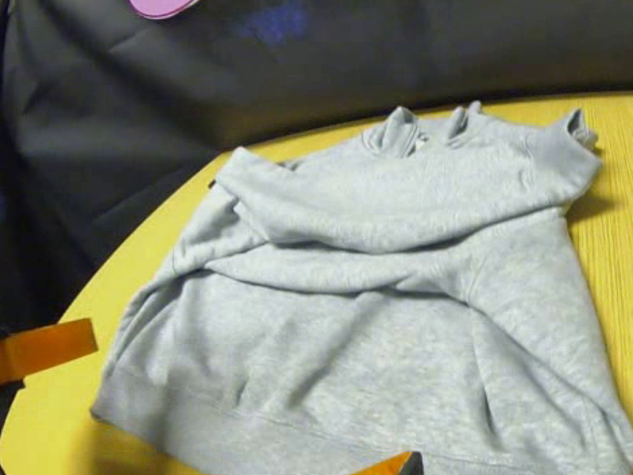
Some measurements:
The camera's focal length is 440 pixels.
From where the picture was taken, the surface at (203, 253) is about 43.9 centimetres away.
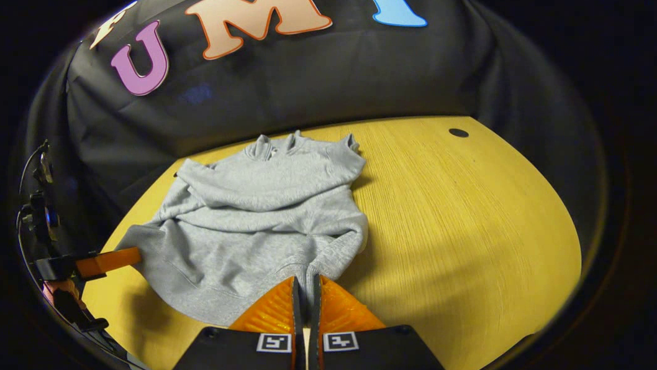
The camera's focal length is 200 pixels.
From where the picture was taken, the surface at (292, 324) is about 7.3 centimetres away.
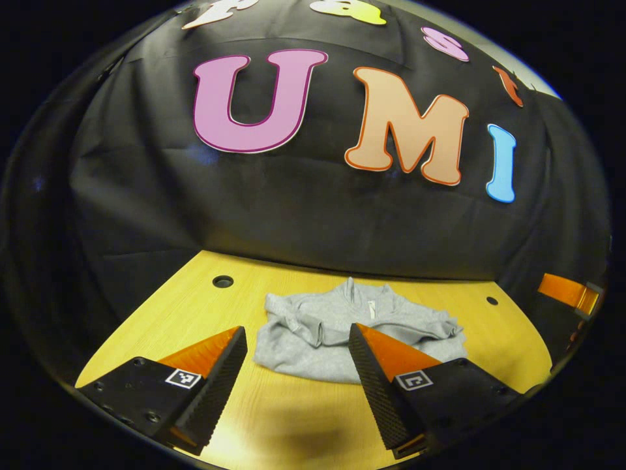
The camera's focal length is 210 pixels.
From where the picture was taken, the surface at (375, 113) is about 37.0 centimetres away.
